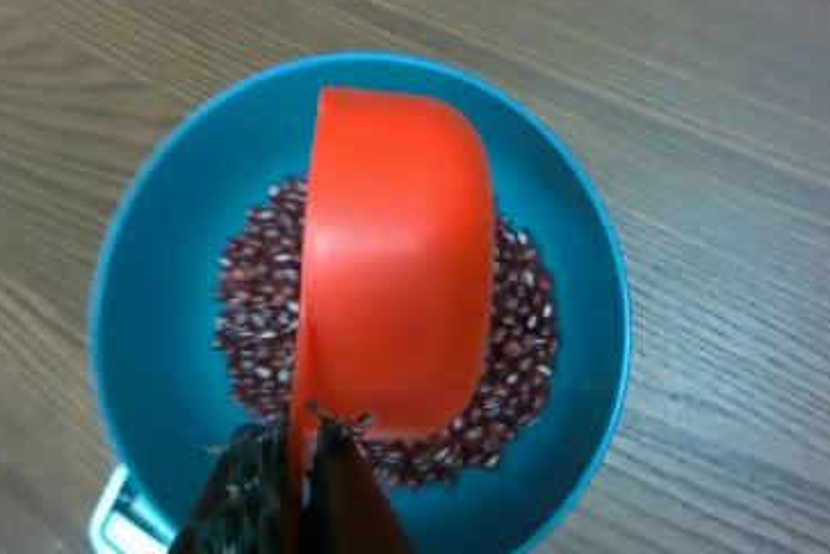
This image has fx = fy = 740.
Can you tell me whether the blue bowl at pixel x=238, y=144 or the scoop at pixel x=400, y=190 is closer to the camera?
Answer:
the scoop
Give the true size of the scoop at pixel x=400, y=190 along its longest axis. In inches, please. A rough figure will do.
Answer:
about 2in
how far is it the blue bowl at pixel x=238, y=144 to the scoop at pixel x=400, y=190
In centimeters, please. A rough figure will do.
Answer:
about 16cm
